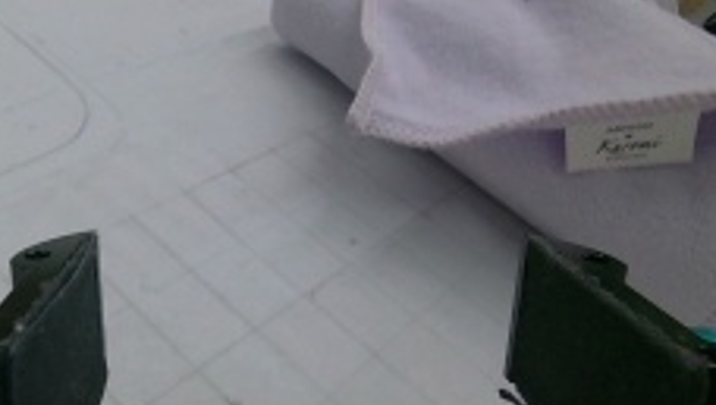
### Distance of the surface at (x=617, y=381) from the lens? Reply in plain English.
That's 0.084 m.

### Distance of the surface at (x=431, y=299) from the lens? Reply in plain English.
That's 0.195 m.

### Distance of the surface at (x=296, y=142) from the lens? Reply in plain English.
That's 0.231 m.

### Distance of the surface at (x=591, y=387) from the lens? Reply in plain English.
That's 0.089 m.

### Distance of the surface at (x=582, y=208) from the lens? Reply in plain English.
That's 0.221 m.

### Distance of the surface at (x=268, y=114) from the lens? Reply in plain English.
That's 0.239 m.

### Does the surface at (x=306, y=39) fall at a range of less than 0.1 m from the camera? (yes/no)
no

